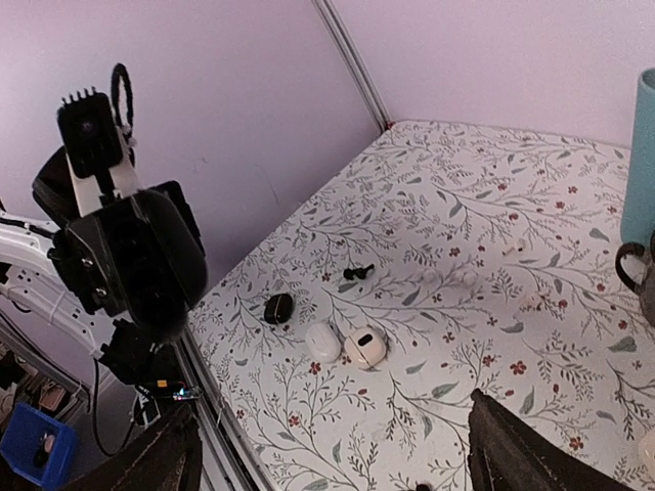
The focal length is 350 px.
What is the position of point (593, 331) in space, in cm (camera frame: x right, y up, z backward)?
(28.2, -9.5, -29.1)

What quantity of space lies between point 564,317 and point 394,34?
0.643 meters

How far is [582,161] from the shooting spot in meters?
0.456

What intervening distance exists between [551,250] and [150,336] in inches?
17.53

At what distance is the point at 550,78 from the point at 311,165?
568 mm

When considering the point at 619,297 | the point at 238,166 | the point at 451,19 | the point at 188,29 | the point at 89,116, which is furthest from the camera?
the point at 238,166

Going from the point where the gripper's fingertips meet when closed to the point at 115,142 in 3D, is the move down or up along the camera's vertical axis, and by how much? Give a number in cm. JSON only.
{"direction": "up", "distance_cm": 11.5}

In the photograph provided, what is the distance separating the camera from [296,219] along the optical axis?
2.433ft

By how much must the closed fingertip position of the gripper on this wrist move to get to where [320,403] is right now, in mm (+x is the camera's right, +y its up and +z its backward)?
(-11, -145, -306)

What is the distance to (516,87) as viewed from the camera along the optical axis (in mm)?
534

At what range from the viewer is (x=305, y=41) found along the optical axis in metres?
0.729

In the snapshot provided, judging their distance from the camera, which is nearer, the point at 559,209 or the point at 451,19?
the point at 559,209

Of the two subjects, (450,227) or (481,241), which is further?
(450,227)

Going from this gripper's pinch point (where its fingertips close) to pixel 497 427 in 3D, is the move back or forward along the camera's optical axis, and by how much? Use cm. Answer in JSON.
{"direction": "back", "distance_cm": 1.9}

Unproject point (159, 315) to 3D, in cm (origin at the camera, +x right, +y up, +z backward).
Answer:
(-6.6, -2.8, -12.2)

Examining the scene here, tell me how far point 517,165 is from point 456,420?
429 millimetres

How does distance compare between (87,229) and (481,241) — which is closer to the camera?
(87,229)

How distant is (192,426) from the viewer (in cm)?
9.2

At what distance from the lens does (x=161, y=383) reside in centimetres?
49.9

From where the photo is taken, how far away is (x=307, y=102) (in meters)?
0.781

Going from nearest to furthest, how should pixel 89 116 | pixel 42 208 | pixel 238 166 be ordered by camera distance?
pixel 89 116 → pixel 42 208 → pixel 238 166

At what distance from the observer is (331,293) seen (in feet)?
1.746

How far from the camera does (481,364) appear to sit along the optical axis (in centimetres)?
33.9

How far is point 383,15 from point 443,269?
553 millimetres

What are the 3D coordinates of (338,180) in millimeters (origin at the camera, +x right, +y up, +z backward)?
(21, 140, -772)

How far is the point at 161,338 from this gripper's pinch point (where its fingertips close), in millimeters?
75

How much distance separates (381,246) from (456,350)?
0.230 m
